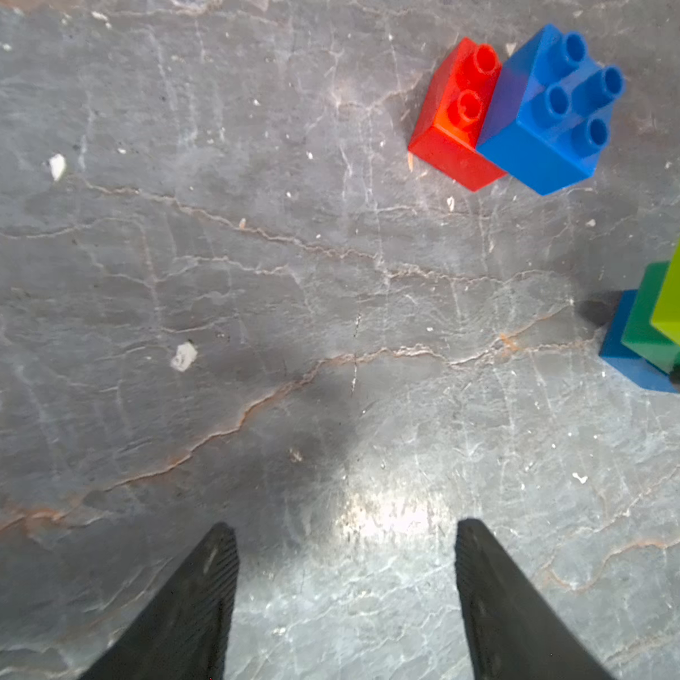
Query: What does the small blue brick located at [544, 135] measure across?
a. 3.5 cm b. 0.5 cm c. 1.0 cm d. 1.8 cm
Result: a
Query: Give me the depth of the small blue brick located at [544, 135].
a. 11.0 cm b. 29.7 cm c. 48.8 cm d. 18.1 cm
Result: a
